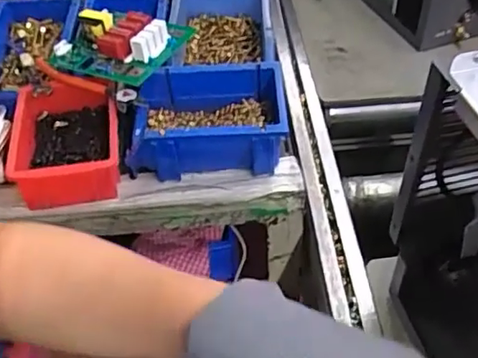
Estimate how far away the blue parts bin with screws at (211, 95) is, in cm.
58.2
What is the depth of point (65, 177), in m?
0.543
